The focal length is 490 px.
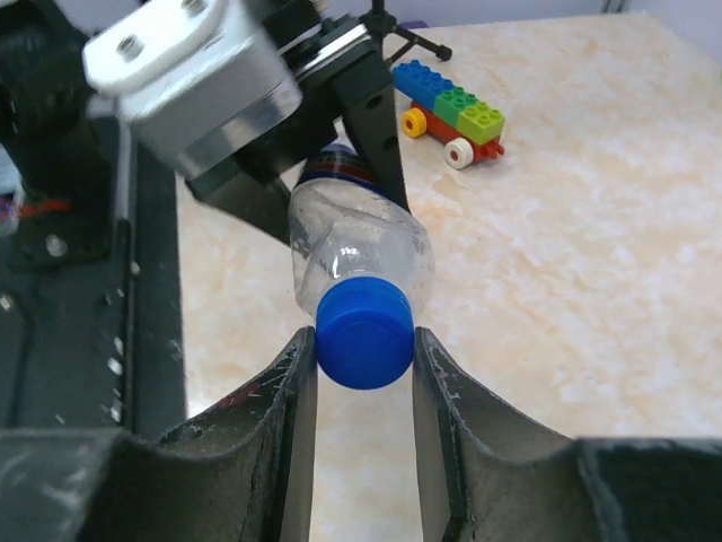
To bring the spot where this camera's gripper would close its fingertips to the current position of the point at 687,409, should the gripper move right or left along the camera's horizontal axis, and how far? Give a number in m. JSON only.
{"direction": "right", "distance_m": 0.217}

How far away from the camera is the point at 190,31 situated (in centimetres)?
11.8

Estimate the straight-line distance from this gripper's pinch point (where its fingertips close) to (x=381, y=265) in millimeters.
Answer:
31

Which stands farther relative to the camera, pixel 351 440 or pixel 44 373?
pixel 44 373

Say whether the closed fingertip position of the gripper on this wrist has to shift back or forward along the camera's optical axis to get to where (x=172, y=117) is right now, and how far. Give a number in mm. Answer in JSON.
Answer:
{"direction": "back", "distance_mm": 26}

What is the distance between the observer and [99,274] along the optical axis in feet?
1.241

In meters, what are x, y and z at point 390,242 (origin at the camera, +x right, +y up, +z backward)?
(0.011, 0.010, -0.178)

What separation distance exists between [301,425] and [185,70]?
0.089 meters

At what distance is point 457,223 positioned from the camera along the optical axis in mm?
425

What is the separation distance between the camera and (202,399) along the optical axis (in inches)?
12.45

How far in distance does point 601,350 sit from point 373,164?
0.235 m

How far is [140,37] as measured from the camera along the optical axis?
12.5cm

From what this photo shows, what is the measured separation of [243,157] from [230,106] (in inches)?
2.83

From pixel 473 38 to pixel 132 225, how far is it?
0.501 metres

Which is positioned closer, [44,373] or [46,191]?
[44,373]

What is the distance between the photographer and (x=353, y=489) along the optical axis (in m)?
0.281

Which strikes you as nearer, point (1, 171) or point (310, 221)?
point (310, 221)

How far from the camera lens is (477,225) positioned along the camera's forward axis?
42.4cm

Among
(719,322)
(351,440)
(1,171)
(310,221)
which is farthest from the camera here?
(1,171)

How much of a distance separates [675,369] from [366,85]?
0.303 meters

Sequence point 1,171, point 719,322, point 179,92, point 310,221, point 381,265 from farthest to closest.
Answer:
point 1,171, point 719,322, point 310,221, point 381,265, point 179,92

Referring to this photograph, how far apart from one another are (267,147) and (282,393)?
130 millimetres

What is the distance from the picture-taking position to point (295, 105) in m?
0.134

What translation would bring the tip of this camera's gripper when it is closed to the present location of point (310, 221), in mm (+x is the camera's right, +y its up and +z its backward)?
(-22, 40, -42)

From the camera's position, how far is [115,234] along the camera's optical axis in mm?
404

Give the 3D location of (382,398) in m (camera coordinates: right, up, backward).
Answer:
(0.015, -0.083, -0.318)

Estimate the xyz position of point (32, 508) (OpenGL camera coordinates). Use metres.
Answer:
(-0.021, -0.015, -0.032)
